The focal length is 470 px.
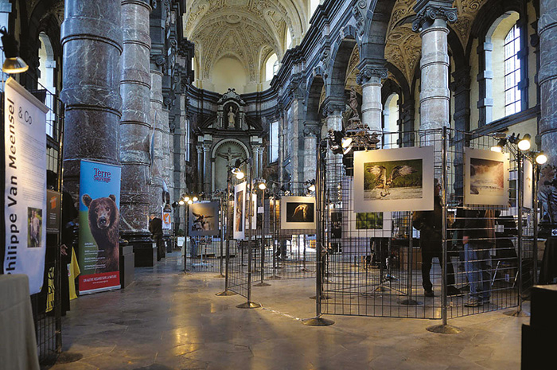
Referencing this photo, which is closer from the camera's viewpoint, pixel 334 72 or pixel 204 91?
pixel 334 72

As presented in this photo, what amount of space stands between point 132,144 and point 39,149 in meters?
8.39

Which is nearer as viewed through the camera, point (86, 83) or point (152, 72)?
point (86, 83)

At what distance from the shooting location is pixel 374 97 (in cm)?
1814

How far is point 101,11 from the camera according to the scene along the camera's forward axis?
7.75 meters

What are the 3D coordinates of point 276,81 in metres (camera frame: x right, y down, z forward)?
(-0.16, -8.16, 37.31)

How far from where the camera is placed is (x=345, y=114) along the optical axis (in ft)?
118

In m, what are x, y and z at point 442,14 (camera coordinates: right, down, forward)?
(4.70, -4.87, 13.52)

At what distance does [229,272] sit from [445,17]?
30.9ft

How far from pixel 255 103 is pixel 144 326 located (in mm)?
38226

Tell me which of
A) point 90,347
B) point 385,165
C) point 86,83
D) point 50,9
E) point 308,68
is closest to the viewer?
point 90,347

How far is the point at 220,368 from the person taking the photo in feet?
13.4

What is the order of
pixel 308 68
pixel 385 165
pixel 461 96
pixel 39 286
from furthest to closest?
pixel 308 68 > pixel 461 96 > pixel 385 165 > pixel 39 286

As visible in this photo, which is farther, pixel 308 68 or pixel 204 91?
pixel 204 91

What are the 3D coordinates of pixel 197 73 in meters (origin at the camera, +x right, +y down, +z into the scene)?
(-7.28, -10.04, 42.62)

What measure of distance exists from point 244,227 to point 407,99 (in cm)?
2152

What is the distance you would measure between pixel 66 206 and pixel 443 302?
17.4 feet

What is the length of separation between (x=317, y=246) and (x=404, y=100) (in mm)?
23843

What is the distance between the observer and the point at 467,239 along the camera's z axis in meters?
6.80

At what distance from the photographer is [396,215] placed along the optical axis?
460 inches

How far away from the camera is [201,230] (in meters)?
12.7

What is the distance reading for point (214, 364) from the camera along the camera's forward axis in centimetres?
421

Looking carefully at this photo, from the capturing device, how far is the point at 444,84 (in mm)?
13352
